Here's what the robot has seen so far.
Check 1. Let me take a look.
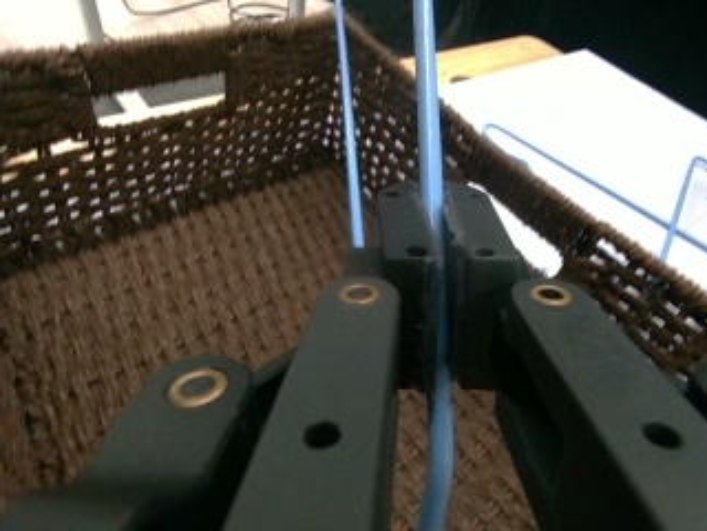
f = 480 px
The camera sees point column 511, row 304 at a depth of 78 mm.
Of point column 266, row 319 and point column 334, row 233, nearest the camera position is point column 266, row 319.
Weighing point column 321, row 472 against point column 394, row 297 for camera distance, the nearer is point column 321, row 472.
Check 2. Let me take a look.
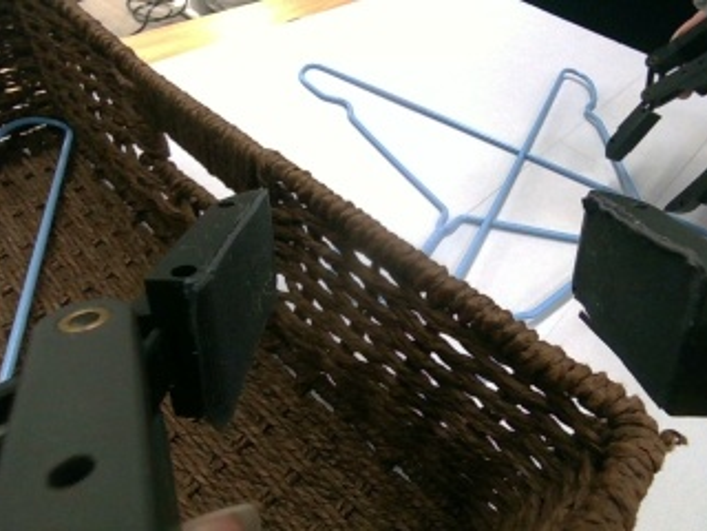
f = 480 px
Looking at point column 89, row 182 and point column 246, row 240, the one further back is point column 89, row 182.
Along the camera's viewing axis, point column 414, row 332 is 155 mm out.
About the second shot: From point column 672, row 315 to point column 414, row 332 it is 85 mm.
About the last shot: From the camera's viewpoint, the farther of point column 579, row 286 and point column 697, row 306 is point column 579, row 286.
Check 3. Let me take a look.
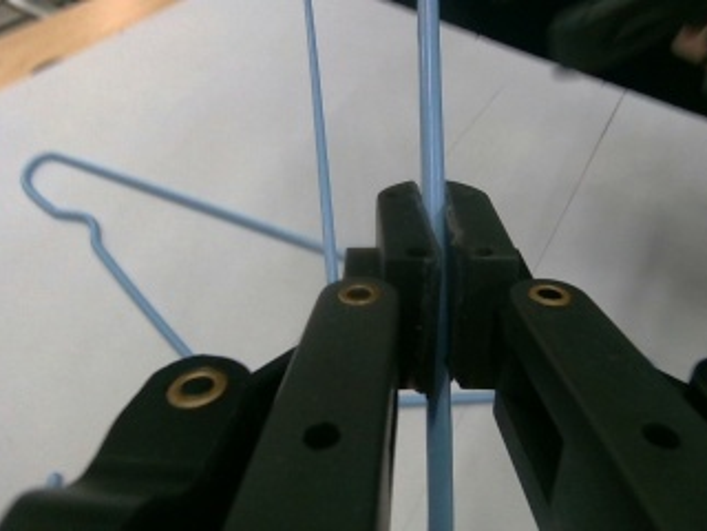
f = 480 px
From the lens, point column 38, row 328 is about 257 mm away.
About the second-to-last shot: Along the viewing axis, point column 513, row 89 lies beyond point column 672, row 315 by 366 mm.
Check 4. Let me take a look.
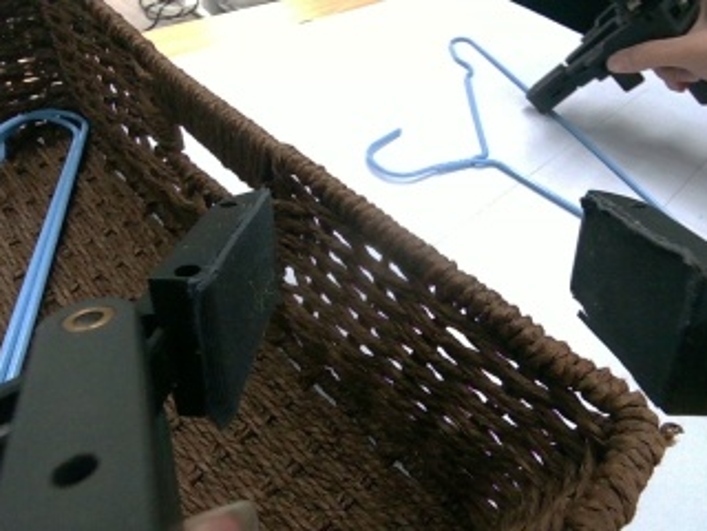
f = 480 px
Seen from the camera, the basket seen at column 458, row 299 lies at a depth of 139 mm.
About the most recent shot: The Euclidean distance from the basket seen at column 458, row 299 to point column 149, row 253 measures 205 mm.
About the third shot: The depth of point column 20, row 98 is 365 mm.
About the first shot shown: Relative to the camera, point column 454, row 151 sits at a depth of 296 mm.
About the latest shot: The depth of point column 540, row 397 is 131 mm.
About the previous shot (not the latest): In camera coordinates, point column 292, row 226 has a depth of 303 mm.
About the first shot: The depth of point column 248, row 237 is 342 mm.
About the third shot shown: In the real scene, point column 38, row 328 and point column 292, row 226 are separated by 142 mm, point to point.
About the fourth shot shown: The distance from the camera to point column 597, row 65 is 368 mm.
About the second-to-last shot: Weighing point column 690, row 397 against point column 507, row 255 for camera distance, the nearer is point column 690, row 397.
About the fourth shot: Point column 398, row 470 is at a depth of 212 mm.
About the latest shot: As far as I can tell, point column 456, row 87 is 449 mm from the camera.
